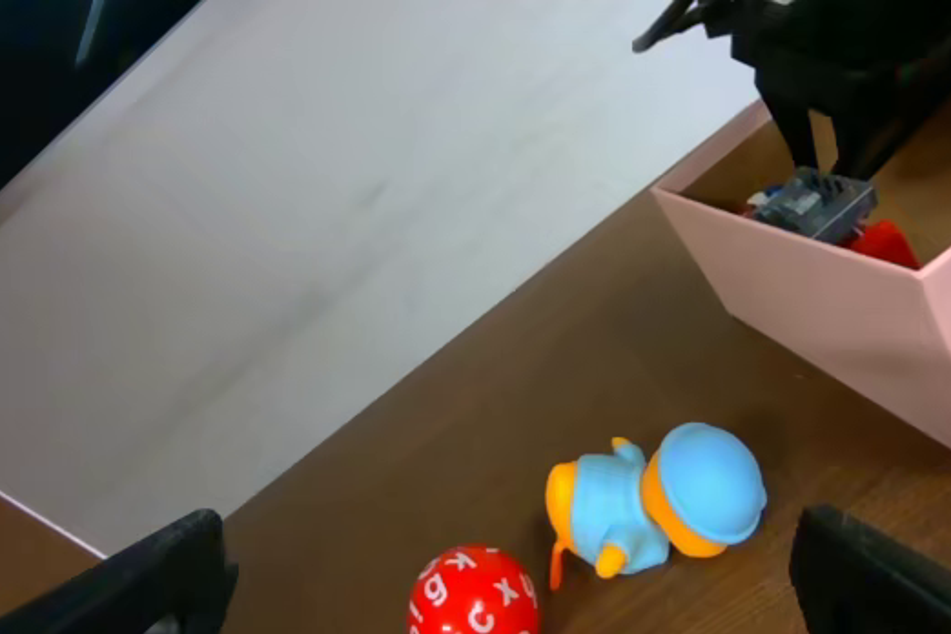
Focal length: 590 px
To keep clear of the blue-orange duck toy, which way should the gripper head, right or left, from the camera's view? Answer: left
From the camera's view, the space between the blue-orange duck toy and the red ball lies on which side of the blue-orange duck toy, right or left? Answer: left
